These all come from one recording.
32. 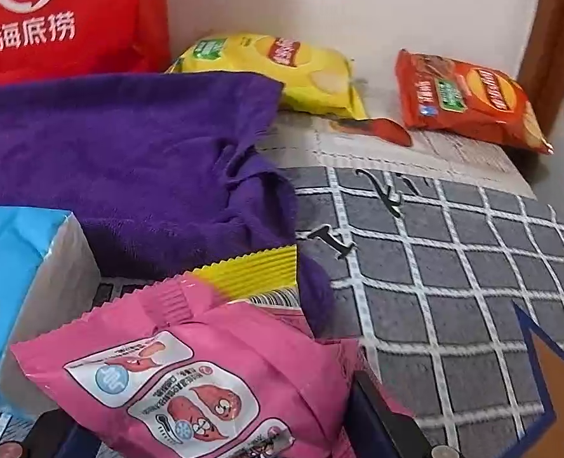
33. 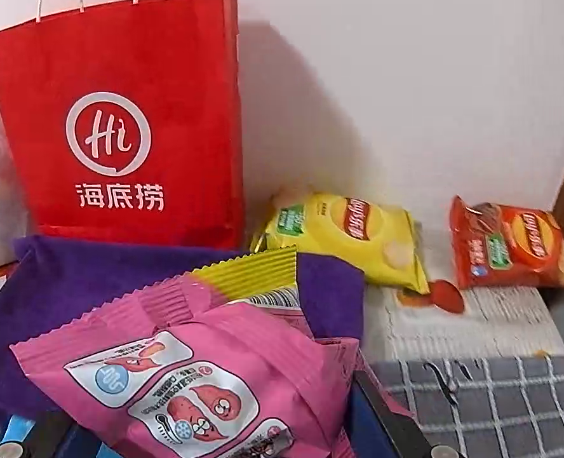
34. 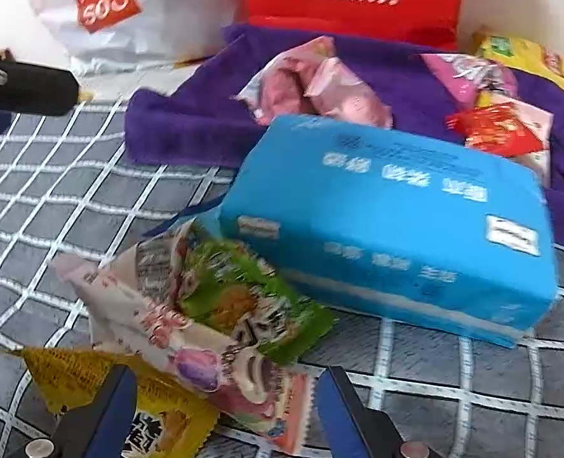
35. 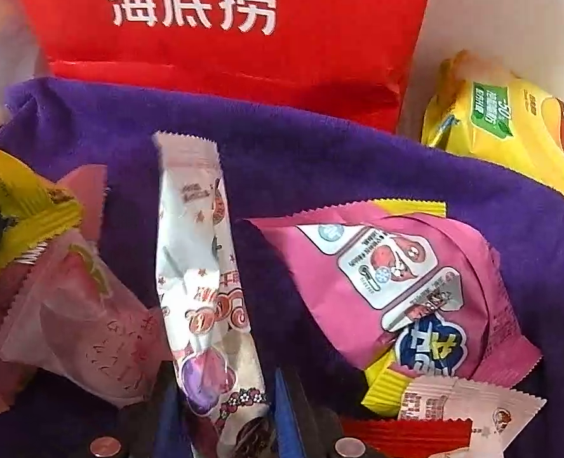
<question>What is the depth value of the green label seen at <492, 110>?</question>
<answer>About 19.9 centimeters</answer>
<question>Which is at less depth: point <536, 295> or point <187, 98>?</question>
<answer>Point <536, 295></answer>
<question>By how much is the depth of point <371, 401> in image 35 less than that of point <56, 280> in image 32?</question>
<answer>3.3 centimeters</answer>
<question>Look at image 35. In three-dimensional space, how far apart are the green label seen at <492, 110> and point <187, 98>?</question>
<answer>About 17.6 centimeters</answer>
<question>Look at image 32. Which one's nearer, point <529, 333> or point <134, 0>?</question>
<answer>Point <529, 333></answer>
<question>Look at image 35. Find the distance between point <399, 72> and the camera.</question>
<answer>About 17.2 centimeters</answer>
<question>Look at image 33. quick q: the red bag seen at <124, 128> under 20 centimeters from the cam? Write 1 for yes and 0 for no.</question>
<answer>0</answer>
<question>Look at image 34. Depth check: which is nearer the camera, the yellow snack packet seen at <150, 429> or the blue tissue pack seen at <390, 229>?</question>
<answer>The yellow snack packet</answer>
